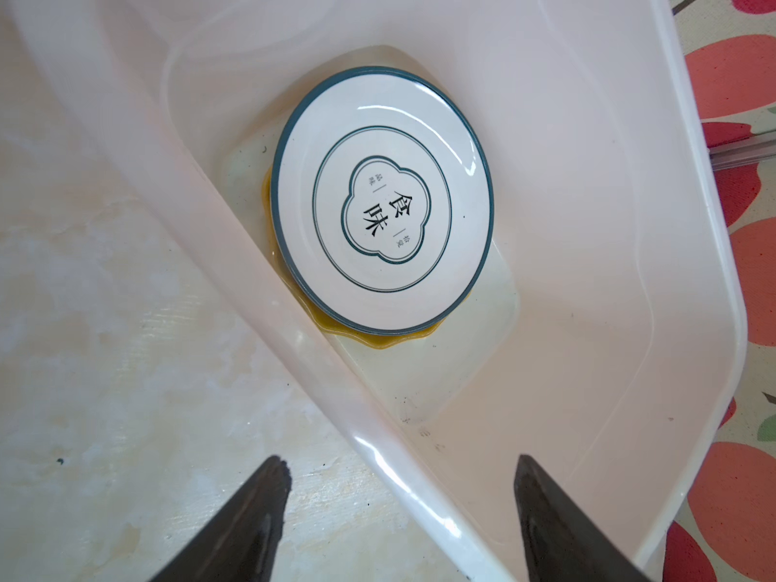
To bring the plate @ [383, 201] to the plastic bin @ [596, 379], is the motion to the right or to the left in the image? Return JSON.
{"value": "right"}
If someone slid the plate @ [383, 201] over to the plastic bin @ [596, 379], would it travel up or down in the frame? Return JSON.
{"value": "down"}
